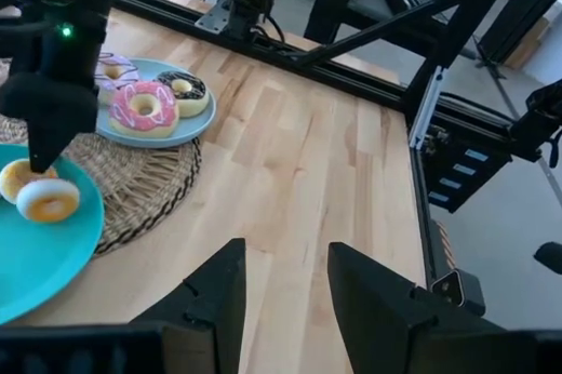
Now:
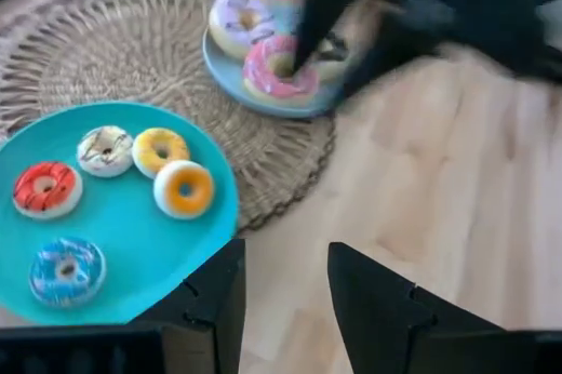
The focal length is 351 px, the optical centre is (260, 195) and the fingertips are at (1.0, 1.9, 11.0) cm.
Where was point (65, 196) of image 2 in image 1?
out of view
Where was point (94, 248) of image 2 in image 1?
out of view
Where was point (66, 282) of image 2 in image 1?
out of view
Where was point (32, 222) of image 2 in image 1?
out of view
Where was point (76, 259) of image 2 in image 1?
out of view
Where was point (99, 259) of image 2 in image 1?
out of view
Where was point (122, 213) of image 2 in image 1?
out of view
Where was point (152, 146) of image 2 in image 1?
[18, 176]
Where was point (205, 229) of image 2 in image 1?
[74, 244]
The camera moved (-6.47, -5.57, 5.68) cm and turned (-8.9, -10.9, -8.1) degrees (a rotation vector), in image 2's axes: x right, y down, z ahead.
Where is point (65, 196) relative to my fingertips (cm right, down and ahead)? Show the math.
Match in image 1: out of view, so can't triangulate
Depth by eye: about 27.6 cm
Right of the camera: about -15.5 cm
Down from the camera: about 0.1 cm
From the fingertips = (right, down, depth) - fingertips = (-15.5, 0.1, 27.6) - (1.0, 1.9, 11.0) = (-16.5, -1.8, 16.6) cm
Between the fingers? no
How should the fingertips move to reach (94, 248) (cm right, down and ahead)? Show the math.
Match in image 1: out of view, so can't triangulate
Depth by eye: about 26.0 cm
Right of the camera = (x - centre x) * depth / focal length = (94 - 260) * 26.0 / 351 = -12.3 cm
Down from the camera = (y - centre y) * depth / focal length = (248 - 195) * 26.0 / 351 = 3.9 cm
From the fingertips = (right, down, depth) - fingertips = (-12.3, 3.9, 26.0) - (1.0, 1.9, 11.0) = (-13.3, 2.0, 15.0) cm
Between the fingers? no
